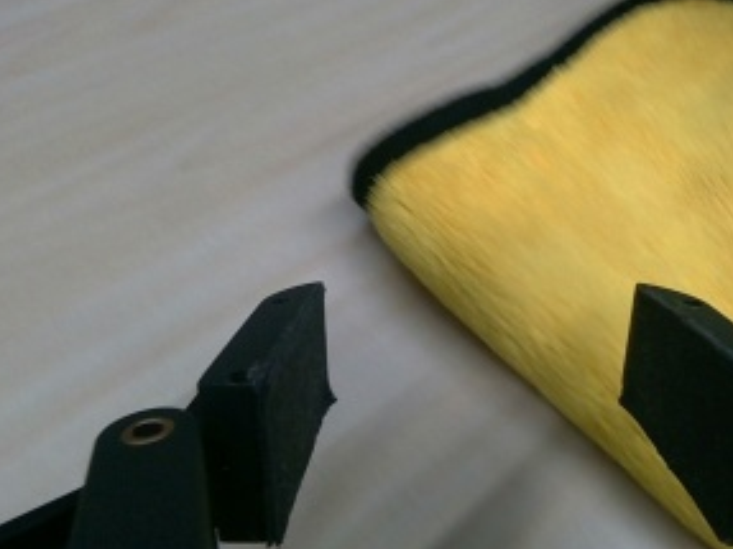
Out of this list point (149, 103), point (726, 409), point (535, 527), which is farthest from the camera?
point (149, 103)

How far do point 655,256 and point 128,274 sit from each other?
137 millimetres

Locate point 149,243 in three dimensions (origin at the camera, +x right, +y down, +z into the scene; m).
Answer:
(-0.057, -0.008, 0.154)

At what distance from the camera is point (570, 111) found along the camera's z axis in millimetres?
173

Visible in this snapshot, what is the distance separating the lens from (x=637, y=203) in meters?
0.153

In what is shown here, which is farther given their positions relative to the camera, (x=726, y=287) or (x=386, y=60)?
(x=386, y=60)

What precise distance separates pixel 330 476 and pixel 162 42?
164 millimetres

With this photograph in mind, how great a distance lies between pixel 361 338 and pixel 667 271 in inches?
3.23

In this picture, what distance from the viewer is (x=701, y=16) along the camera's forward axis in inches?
7.97

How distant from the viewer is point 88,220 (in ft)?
0.519

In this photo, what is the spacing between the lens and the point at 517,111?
16.5 centimetres

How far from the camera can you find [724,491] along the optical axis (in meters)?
0.061

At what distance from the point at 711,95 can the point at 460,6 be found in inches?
4.03

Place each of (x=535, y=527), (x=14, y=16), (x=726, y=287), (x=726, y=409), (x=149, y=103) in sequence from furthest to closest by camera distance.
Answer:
1. (x=14, y=16)
2. (x=149, y=103)
3. (x=726, y=287)
4. (x=535, y=527)
5. (x=726, y=409)

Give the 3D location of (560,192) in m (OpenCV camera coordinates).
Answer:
(0.054, -0.023, 0.148)

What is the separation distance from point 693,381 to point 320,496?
0.255 ft

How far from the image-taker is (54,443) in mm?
123

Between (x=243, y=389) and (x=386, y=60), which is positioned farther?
(x=386, y=60)

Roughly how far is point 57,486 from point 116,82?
12.9 centimetres

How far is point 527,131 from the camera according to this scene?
0.160 m

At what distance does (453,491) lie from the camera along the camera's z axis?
0.378 ft

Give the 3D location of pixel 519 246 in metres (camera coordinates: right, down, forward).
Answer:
(0.037, -0.007, 0.132)

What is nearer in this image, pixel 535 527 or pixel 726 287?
pixel 535 527
